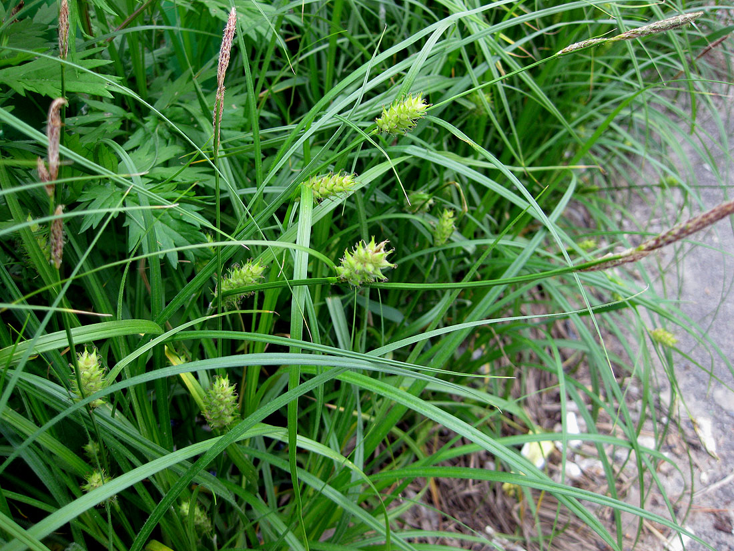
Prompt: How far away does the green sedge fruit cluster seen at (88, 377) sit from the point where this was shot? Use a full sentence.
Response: Looking through the camera, the green sedge fruit cluster seen at (88, 377) is about 181 millimetres away.

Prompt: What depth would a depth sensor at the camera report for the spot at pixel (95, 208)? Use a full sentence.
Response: In this image, the depth of the spot at pixel (95, 208) is roughly 221 millimetres.

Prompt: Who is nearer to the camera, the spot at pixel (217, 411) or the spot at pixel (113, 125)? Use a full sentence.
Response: Comparing the spot at pixel (217, 411) with the spot at pixel (113, 125), the nearer to the camera is the spot at pixel (217, 411).

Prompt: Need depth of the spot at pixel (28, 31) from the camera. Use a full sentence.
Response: The spot at pixel (28, 31) appears at a camera distance of 221 millimetres.

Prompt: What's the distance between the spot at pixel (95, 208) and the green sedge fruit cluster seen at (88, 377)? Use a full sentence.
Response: Taking depth into account, the spot at pixel (95, 208) and the green sedge fruit cluster seen at (88, 377) are 69 millimetres apart.

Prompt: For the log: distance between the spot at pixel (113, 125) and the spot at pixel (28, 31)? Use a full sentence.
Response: The estimated distance from the spot at pixel (28, 31) to the spot at pixel (113, 125) is 42 millimetres.

